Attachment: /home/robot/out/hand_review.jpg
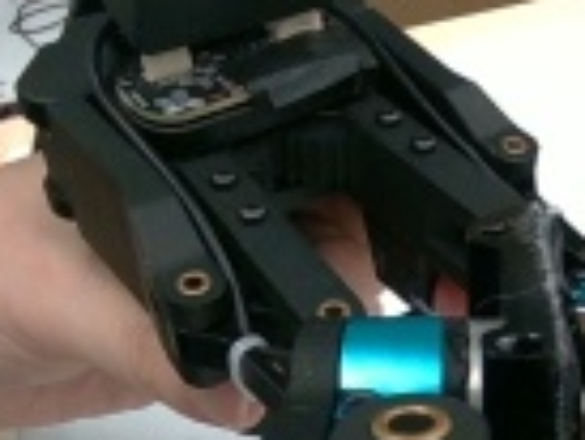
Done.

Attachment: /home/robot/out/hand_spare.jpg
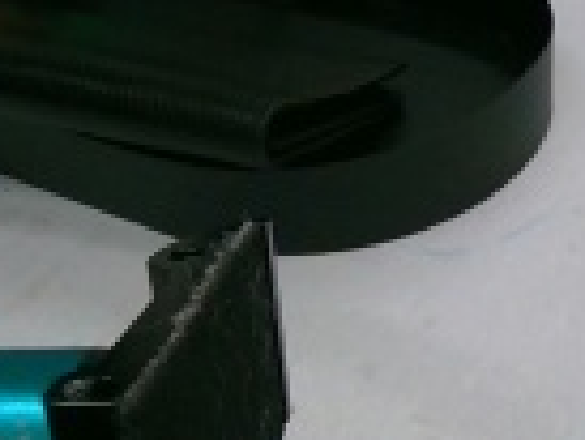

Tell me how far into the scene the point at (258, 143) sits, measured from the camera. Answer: Maybe 25 cm.
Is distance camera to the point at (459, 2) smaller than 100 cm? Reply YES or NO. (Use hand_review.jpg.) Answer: NO.
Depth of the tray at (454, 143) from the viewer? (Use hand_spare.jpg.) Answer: The tray at (454, 143) sits about 26 cm away.
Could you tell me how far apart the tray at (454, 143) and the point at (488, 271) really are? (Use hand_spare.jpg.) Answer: Roughly 4 cm.
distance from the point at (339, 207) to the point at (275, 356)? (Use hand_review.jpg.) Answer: roughly 7 cm
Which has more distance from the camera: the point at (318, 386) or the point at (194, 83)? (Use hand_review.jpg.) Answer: the point at (194, 83)
